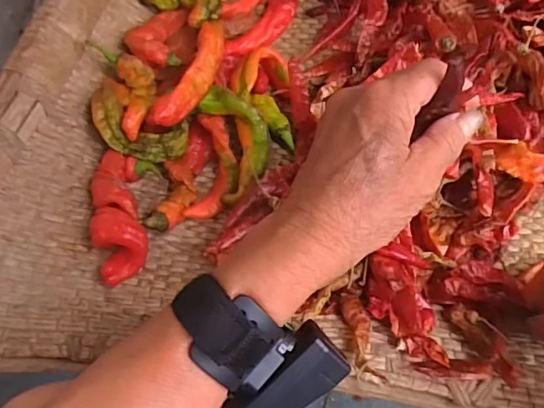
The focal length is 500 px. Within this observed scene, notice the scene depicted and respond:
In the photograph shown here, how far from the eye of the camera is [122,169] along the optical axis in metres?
0.39

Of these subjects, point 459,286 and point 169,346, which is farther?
point 459,286

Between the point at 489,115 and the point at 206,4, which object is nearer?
the point at 489,115

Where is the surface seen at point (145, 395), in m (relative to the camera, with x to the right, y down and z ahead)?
(-0.052, 0.079, 0.206)

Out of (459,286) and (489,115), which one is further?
(489,115)

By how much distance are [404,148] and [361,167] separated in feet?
0.08

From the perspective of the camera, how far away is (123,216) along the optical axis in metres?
0.36

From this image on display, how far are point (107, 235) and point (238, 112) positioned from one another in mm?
158

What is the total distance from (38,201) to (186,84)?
14.2cm

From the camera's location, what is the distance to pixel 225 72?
0.46m

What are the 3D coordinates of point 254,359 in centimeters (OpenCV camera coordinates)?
(-0.8, 6.8, 22.0)

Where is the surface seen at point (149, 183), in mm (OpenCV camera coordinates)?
(-100, -17, 413)

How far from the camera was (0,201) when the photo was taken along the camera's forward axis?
0.34 meters

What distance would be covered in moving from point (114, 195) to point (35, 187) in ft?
0.19

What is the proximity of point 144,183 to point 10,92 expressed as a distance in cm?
11.6

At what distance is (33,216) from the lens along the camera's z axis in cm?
35.9

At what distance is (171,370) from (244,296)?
43 mm

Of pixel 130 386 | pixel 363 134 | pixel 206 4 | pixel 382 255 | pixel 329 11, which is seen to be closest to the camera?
pixel 130 386

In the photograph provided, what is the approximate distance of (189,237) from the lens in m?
0.39

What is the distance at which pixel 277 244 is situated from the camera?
8.94 inches

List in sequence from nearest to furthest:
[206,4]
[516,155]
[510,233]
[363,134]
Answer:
[363,134] → [516,155] → [510,233] → [206,4]

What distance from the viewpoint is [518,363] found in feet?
1.07

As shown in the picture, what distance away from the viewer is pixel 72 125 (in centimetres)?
39.7
